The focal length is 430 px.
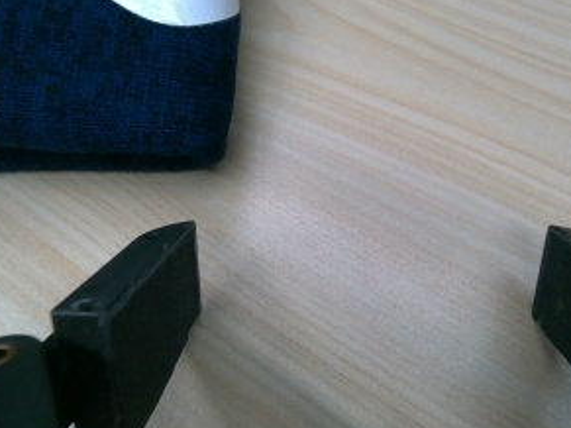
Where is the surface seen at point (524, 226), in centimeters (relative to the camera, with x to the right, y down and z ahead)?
(6.6, 0.4, 11.1)

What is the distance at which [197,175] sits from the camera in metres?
0.128

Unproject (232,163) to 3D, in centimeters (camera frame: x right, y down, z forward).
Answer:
(-1.5, -1.5, 12.9)

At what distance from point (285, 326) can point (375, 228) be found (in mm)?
35

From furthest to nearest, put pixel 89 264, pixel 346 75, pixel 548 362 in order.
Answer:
pixel 346 75 → pixel 89 264 → pixel 548 362

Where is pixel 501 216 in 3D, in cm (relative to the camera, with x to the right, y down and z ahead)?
(6.0, 0.1, 11.3)

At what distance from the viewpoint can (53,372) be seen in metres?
0.063

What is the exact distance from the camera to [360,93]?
0.449ft

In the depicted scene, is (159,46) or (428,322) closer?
(428,322)

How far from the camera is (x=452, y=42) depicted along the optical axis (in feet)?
0.472

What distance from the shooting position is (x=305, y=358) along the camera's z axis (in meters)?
0.102

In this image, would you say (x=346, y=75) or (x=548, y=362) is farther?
(x=346, y=75)

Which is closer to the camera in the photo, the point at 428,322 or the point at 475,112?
the point at 428,322

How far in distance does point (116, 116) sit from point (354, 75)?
74 mm

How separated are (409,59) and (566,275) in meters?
0.093

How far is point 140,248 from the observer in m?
0.079

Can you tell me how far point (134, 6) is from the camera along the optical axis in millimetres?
134

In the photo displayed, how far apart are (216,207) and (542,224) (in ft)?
0.297

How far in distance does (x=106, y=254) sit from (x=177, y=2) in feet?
0.255

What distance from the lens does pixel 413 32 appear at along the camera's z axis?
0.147m

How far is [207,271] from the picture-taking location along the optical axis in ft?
0.375

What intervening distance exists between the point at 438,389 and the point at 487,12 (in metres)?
0.132

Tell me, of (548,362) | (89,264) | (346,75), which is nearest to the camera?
(548,362)
